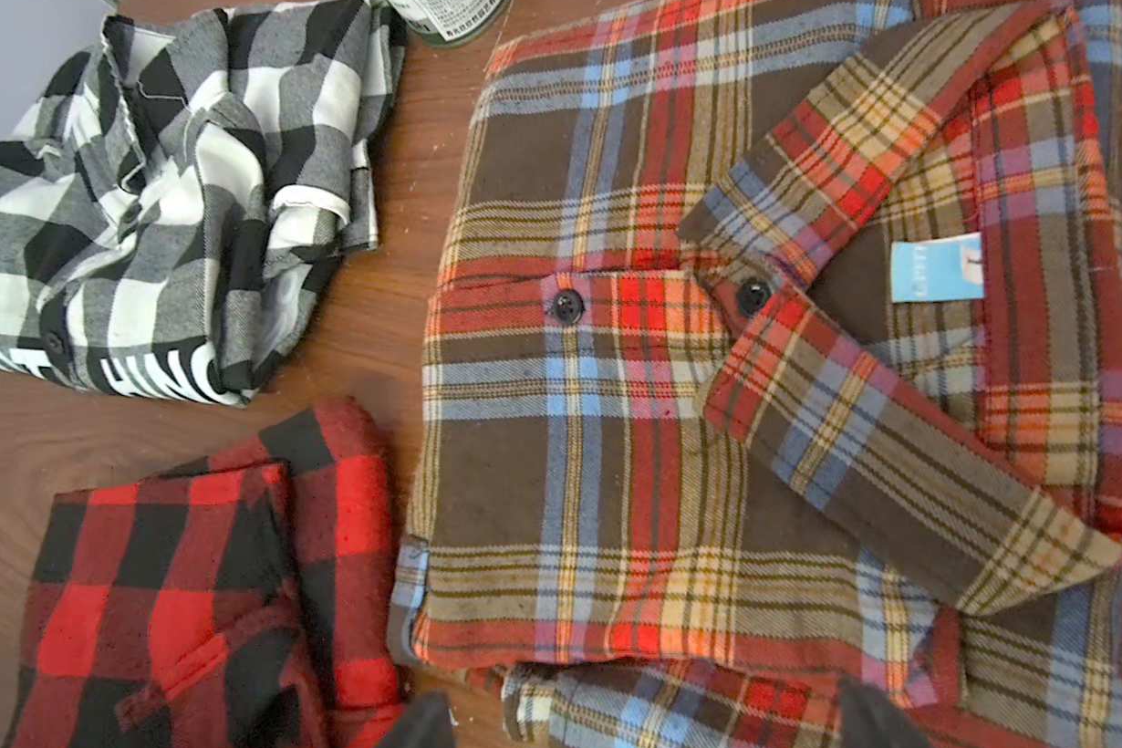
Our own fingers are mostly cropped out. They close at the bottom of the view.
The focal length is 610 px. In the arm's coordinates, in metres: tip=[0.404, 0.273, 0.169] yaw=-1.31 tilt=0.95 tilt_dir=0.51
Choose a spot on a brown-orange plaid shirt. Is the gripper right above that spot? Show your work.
Brown-orange plaid shirt: at (669, 395)
Where the gripper would land: (738, 706)
Offset right in the picture ≈ -0.014 m
Offset up in the picture ≈ 0.097 m
Picture right, in the arm's axes = (cos(yaw), sin(yaw)) = (cos(-1.31), sin(-1.31)) = (0.258, -0.966)
Picture up, in the arm's axes = (-sin(yaw), cos(yaw)) = (0.966, 0.258)
Move = offset right * picture right + offset up * picture up = -0.014 * (0.258, -0.966) + 0.097 * (0.966, 0.258) = (0.090, 0.039) m
New position = tip + move = (0.404, 0.273) + (0.090, 0.039) = (0.494, 0.312) m
Distance to move = sqrt(0.090^2 + 0.039^2) = 0.098 m
Lined up (within 0.02 m)? 0.098 >= 0.02, so no
